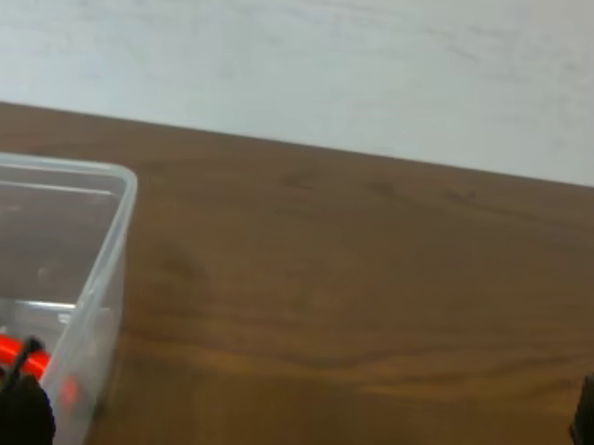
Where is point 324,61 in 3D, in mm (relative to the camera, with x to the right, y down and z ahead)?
(28, -165, 562)

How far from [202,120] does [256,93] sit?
6.8 cm

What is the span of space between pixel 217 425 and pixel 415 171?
1.269 ft

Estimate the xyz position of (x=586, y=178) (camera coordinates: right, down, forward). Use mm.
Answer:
(332, -50, 619)

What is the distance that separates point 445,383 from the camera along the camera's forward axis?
337 mm

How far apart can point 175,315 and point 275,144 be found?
0.965ft

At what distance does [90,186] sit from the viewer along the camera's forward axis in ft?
1.001

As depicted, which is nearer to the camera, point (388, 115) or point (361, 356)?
point (361, 356)

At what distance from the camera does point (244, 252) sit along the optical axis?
1.409 ft

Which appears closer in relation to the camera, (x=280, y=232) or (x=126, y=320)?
(x=126, y=320)

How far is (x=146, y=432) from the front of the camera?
11.13 inches

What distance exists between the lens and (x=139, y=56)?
0.566 m

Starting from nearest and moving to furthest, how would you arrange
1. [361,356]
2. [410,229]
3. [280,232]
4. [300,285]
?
[361,356], [300,285], [280,232], [410,229]

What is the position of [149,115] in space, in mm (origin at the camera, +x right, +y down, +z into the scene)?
(-161, -117, 603)

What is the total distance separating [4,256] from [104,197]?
3.13 inches

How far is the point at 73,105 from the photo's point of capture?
0.599m

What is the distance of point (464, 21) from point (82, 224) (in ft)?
1.352

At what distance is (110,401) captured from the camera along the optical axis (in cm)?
29.6

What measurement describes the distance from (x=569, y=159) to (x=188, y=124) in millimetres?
427

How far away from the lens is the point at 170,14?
0.543 meters

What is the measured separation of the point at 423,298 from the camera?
1.334 feet

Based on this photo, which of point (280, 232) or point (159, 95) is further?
point (159, 95)

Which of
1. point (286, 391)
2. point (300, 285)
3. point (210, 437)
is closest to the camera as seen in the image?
point (210, 437)
